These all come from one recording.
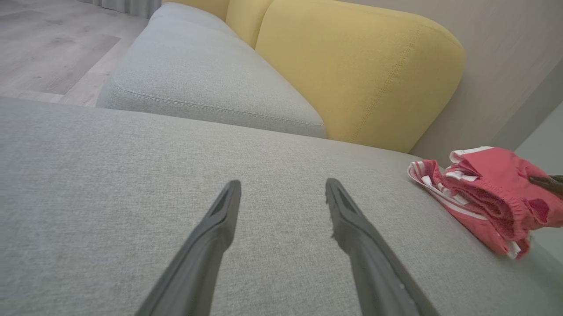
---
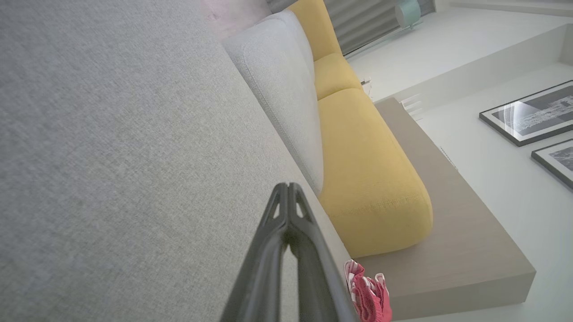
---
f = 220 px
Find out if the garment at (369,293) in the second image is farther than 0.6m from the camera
no

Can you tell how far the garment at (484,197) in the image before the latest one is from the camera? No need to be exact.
0.29m

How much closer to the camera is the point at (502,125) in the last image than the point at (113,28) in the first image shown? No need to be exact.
0.50m

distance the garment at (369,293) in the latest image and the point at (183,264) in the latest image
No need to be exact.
0.40m

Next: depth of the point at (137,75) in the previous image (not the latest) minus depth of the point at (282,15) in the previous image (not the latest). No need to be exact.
-0.64m

